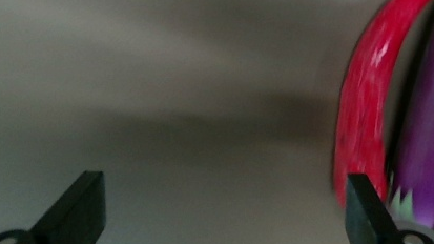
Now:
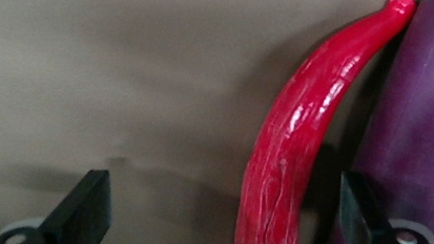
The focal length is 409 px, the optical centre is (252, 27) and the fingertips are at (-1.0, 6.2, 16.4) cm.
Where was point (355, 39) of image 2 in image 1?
out of view
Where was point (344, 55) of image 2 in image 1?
[407, 5]
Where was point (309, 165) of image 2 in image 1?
[388, 77]
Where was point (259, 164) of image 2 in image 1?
[353, 81]
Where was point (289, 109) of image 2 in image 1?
[373, 43]
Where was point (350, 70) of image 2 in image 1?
[413, 14]
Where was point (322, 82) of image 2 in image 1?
[394, 24]
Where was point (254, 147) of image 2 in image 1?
[350, 69]
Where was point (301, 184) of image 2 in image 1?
[383, 90]
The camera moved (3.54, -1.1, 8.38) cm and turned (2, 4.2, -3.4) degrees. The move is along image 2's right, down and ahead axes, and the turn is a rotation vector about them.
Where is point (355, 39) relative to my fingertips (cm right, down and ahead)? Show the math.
Same point in image 1: out of view, so can't triangulate
Depth by eye ≈ 15.0 cm
Right of the camera = (x - centre x) * depth / focal length = (355 - 252) * 15.0 / 409 = 3.8 cm
Down from the camera = (y - centre y) * depth / focal length = (39 - 27) * 15.0 / 409 = 0.4 cm
From the fingertips = (right, down, depth) - fingertips = (3.8, 0.4, 15.0) - (-1.0, 6.2, 16.4) = (4.8, -5.8, -1.4) cm
Between the fingers? no
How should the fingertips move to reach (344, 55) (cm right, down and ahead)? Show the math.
Same point in image 1: (407, 5)
Lens distortion: small
With the camera's turn undone = (407, 5) rotated by (-2, -4.2, 3.4) degrees = (374, 28)
Shift in x = 374 - 344 = 30 px
Pixels from centre = 374 - 252 = 122 px
Depth = (focal length * move right - pixels from centre * move ahead) / shift = (409 * 3.54 - 122 * 8.38) / 30 = (1447.86 - 1022.36) / 30 = 425.5 / 30 = 14.2 cm
Right of the camera = (x - centre x) * depth / focal length = (344 - 252) * 14.2 / 409 = 3.2 cm
Down from the camera = (y - centre y) * depth / focal length = (55 - 27) * 14.2 / 409 = 1.0 cm
From the fingertips = (right, down, depth) - fingertips = (3.2, 1.0, 14.2) - (-1.0, 6.2, 16.4) = (4.2, -5.2, -2.2) cm
Between the fingers? no
